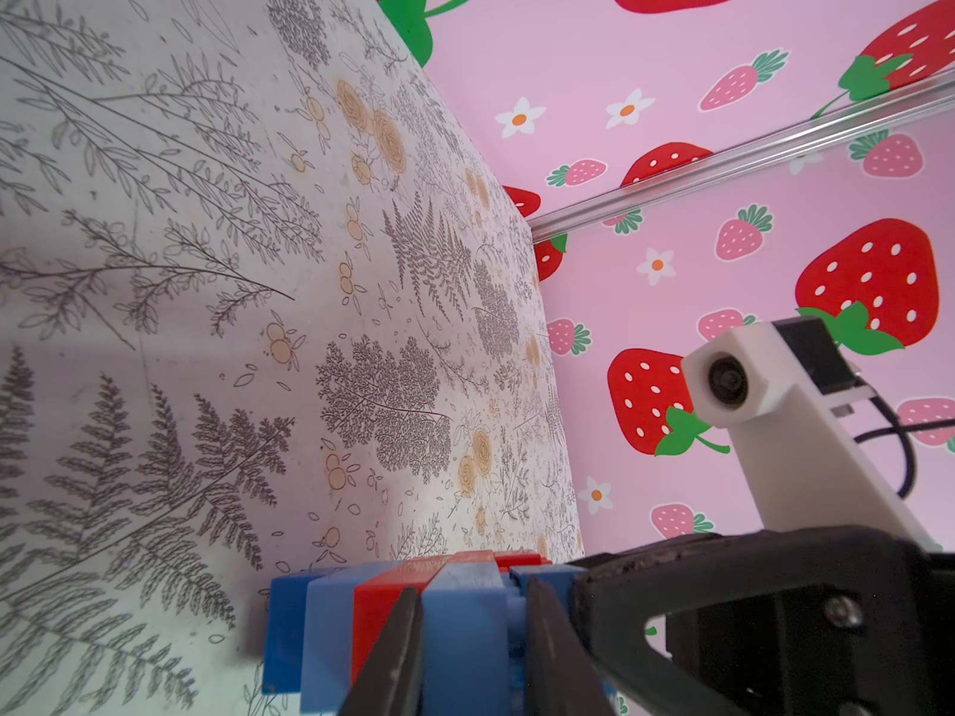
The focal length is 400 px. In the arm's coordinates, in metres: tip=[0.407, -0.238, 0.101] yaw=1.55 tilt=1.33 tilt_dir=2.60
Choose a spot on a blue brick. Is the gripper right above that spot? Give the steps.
Blue brick: pixel (326, 660)
Going straight down, the gripper lands at: (307, 604)
Error right in the image ~ 0.009 m
Error up in the image ~ -0.014 m
Image right, in the arm's axes = (cos(yaw), sin(yaw)) = (cos(1.55), sin(1.55)) = (0.021, 1.000)
Image up, in the arm's axes = (-sin(yaw), cos(yaw)) = (-1.000, 0.021)
Move = error right * image right + error up * image up = 0.009 * (0.021, 1.000) + (-0.014) * (-1.000, 0.021) = (0.014, 0.009) m
New position = tip + move = (0.407, -0.238) + (0.014, 0.009) = (0.421, -0.229) m
Distance to move = sqrt(0.014**2 + 0.009**2) = 0.017 m
Lined up (within 0.02 m)? 0.017 < 0.02, so yes
